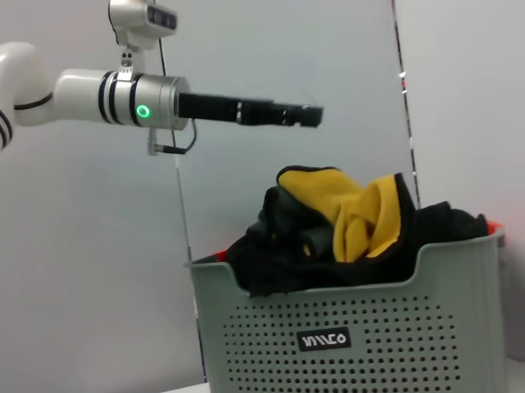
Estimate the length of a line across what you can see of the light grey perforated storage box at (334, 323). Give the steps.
Physical span ≈ 31.5 cm
Opposite edges: (200, 331), (499, 314)
Span in the image = √((499 − 200)² + (331 − 314)²) = 299 px
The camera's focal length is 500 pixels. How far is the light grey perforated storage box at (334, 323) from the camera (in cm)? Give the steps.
Depth = focal length × physical span ÷ span in the image = 500 × 31.5 ÷ 299 = 52.7 cm
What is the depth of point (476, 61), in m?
0.677
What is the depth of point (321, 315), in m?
0.514
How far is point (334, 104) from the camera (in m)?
0.790
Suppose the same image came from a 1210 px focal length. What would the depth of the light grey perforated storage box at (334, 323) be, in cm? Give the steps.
Depth = focal length × physical span ÷ span in the image = 1210 × 31.5 ÷ 299 = 127.5 cm
